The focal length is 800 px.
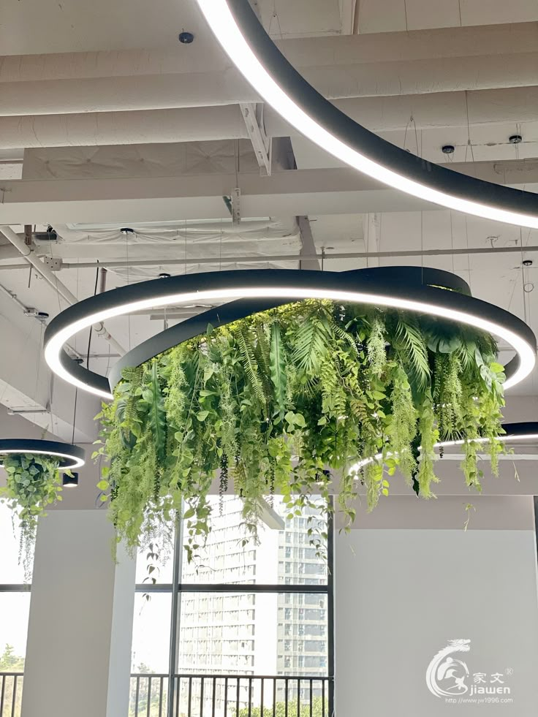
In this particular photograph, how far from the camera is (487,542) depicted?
8.67 m

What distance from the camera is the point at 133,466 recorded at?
2844 mm

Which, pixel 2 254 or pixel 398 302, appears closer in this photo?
pixel 398 302

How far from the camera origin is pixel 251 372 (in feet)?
8.79

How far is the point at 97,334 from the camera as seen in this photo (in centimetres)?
775

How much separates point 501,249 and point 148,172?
2350 mm

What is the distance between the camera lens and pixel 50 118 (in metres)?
3.65

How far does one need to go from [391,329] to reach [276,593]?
302 inches

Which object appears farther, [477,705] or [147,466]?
[477,705]

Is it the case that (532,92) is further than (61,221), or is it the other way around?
(61,221)

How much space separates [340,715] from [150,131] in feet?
21.8

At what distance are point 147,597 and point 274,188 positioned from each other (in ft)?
6.79

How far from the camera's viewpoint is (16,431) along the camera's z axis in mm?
9312

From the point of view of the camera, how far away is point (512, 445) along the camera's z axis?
28.7 ft

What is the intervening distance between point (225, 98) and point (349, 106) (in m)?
0.74

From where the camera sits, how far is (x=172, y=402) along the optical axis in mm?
2719

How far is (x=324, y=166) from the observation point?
4812 mm

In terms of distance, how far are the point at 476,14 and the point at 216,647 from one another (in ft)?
27.1

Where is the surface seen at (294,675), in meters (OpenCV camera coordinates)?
(0.31, 3.83, 9.65)

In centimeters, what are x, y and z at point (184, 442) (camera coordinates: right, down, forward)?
(-29, 29, 275)

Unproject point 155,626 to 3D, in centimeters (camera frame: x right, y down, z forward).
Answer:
(-142, 335, 1002)

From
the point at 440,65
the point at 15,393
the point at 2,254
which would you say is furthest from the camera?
the point at 15,393

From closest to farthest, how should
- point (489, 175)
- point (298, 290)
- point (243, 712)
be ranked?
point (298, 290) → point (489, 175) → point (243, 712)
